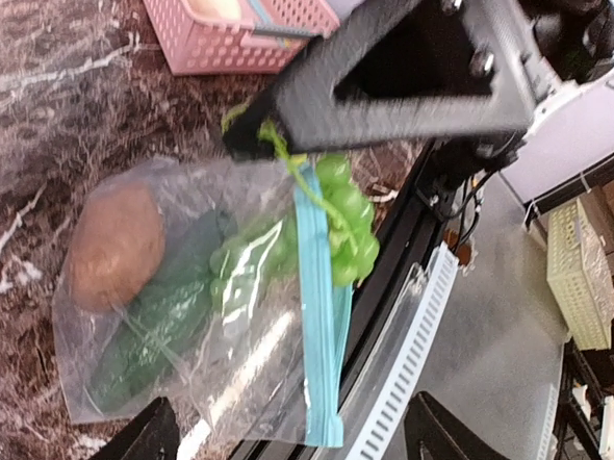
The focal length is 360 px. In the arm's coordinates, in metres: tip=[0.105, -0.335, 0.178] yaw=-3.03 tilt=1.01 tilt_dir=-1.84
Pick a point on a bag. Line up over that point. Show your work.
Bag: pixel (197, 297)
Spot straight below the gripper: (173, 401)
Gap right in the picture ≈ 0.001 m
Gap up in the picture ≈ 0.067 m
Picture right, in the arm's axes = (cos(yaw), sin(yaw)) = (cos(-3.03), sin(-3.03)) = (-0.994, -0.111)
Picture up, in the arm's axes = (-sin(yaw), cos(yaw)) = (0.111, -0.994)
Move = gap right · picture right + gap up · picture up = 0.001 · (-0.994, -0.111) + 0.067 · (0.111, -0.994) = (0.006, -0.067) m
Goal = tip + move = (0.105, -0.335) + (0.006, -0.067) = (0.111, -0.402) m
Length of the move = √(0.006² + (-0.067)²) = 0.067 m
Lined up before the move (within 0.02 m)? 0.067 ≥ 0.02, so no
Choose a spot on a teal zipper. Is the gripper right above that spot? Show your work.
Teal zipper: pixel (327, 305)
Spot straight below the gripper: (173, 401)
Gap right in the picture ≈ 0.037 m
Gap up in the picture ≈ 0.046 m
Picture right, in the arm's axes = (cos(yaw), sin(yaw)) = (cos(-3.03), sin(-3.03)) = (-0.994, -0.111)
Picture up, in the arm's axes = (-sin(yaw), cos(yaw)) = (0.111, -0.994)
Move = gap right · picture right + gap up · picture up = 0.037 · (-0.994, -0.111) + 0.046 · (0.111, -0.994) = (-0.032, -0.050) m
Goal = tip + move = (0.105, -0.335) + (-0.032, -0.050) = (0.073, -0.385) m
Length of the move = √((-0.032)² + (-0.050)²) = 0.059 m
Lined up (within 0.02 m)? 0.059 ≥ 0.02, so no
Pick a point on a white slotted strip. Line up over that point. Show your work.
White slotted strip: pixel (363, 458)
Spot straight below the gripper: (173, 401)
Gap right in the picture ≈ 0.165 m
Gap up in the picture ≈ -0.054 m
Picture right, in the arm's axes = (cos(yaw), sin(yaw)) = (cos(-3.03), sin(-3.03)) = (-0.994, -0.111)
Picture up, in the arm's axes = (-sin(yaw), cos(yaw)) = (0.111, -0.994)
Move = gap right · picture right + gap up · picture up = 0.165 · (-0.994, -0.111) + (-0.054) · (0.111, -0.994) = (-0.170, 0.035) m
Goal = tip + move = (0.105, -0.335) + (-0.170, 0.035) = (-0.065, -0.300) m
Length of the move = √((-0.170)² + 0.035²) = 0.174 m
Lined up before the move (within 0.02 m)? 0.174 ≥ 0.02, so no
